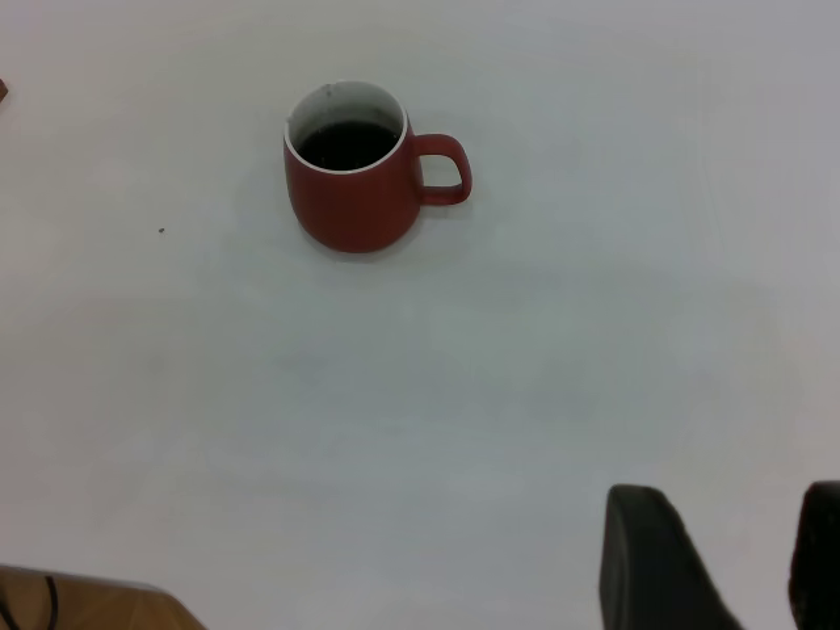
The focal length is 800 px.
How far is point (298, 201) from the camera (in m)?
0.546
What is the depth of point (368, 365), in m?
0.537
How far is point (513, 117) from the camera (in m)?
0.650
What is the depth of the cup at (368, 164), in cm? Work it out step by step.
Physical size: about 11.2 cm
Edges: (322, 87), (407, 229)
Size in the image = sqrt((407 - 322)^2 + (229 - 87)^2) = 165 px
Depth = focal length * physical size / size in the image = 800 * 11.2 / 165 = 54.3 cm
